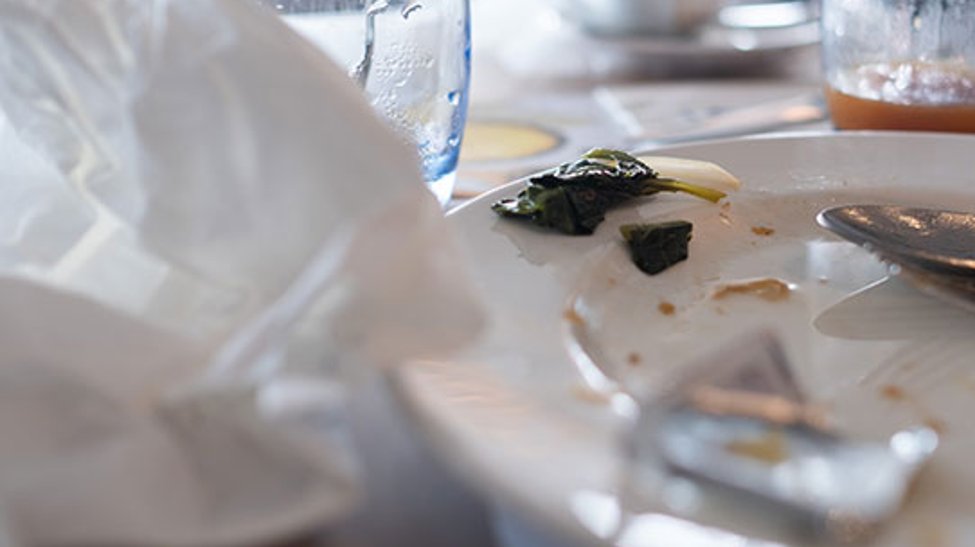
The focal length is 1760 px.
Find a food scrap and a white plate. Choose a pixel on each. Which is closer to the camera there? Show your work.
Food scrap: at (607, 188), depth ≈ 53.4 cm
White plate: at (706, 44), depth ≈ 80.9 cm
Depths: 53.4 < 80.9
Answer: food scrap
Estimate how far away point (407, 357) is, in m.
0.416
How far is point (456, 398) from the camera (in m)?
0.414
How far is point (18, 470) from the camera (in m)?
0.395
